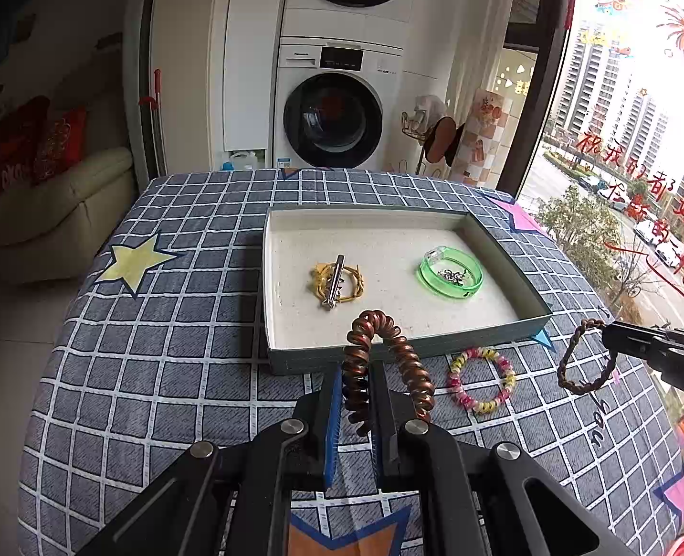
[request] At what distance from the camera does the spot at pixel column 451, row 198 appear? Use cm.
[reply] 51.9
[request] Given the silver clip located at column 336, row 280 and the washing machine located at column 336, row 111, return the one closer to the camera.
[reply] silver clip
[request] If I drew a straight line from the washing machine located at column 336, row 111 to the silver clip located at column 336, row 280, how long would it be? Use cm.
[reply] 119.8
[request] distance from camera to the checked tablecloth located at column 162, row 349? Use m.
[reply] 0.224
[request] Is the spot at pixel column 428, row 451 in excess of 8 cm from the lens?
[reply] No
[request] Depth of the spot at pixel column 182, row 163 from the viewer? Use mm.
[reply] 1026
